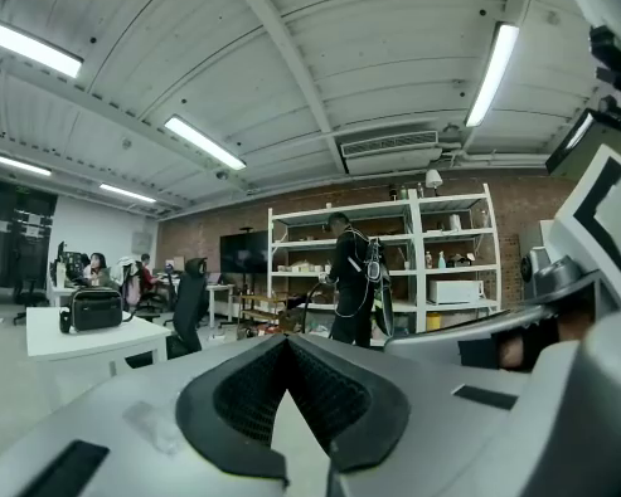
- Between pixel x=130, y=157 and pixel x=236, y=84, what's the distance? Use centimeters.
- 238.0 centimeters
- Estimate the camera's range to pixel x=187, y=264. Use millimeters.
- 1446 millimeters
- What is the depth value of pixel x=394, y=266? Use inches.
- 111.8 inches
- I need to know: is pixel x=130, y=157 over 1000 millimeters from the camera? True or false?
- true
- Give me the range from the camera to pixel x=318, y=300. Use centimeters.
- 247.7 centimeters
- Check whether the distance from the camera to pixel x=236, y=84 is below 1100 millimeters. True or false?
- false
